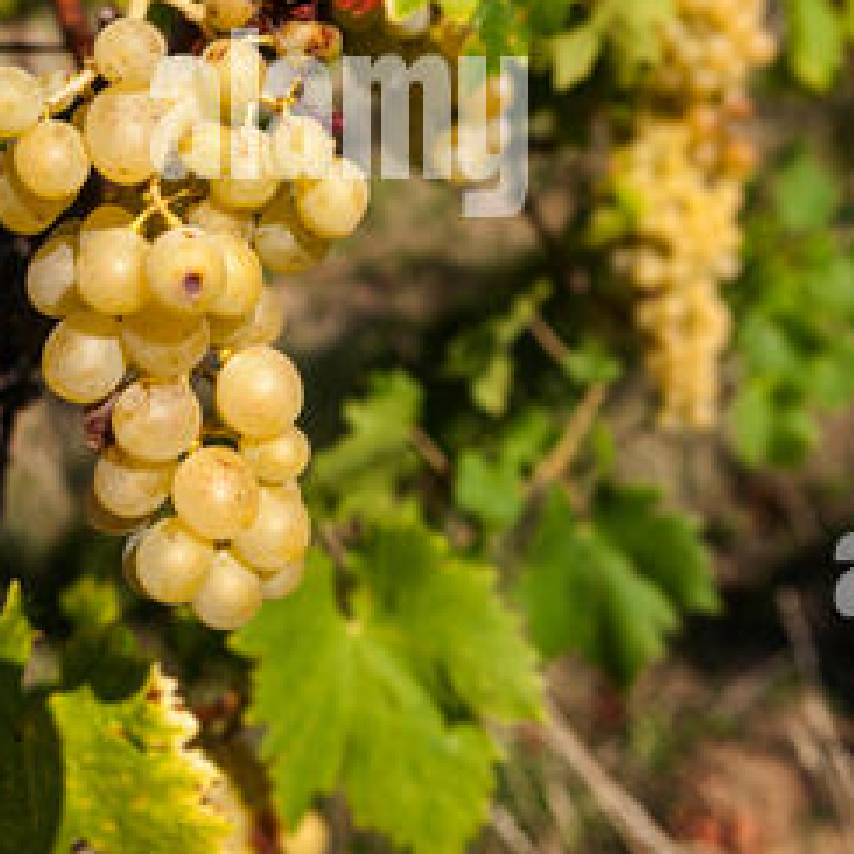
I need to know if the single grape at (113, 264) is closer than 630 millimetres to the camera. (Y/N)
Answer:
Y
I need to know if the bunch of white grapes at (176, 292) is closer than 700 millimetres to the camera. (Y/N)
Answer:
Y
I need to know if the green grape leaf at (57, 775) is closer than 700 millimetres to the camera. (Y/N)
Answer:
Y
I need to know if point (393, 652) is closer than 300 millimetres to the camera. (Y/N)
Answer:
N
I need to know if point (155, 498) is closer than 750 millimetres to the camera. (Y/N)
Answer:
Y
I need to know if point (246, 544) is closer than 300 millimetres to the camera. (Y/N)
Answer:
N
